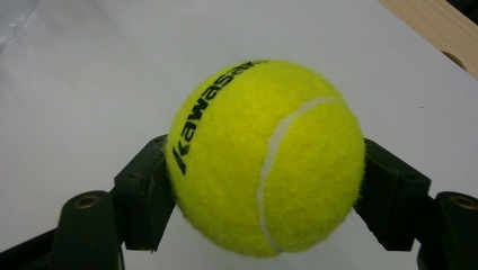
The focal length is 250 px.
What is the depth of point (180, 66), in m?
0.227
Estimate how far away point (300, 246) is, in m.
0.069
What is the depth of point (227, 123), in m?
0.065
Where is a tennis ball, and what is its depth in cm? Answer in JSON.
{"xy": [264, 149], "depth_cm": 6.1}
